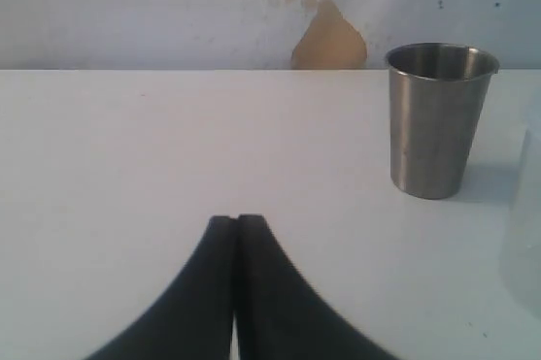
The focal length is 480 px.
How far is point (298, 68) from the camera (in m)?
0.734
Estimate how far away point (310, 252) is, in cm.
38.0
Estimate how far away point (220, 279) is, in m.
0.085
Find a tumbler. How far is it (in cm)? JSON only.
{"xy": [437, 117], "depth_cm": 39.1}
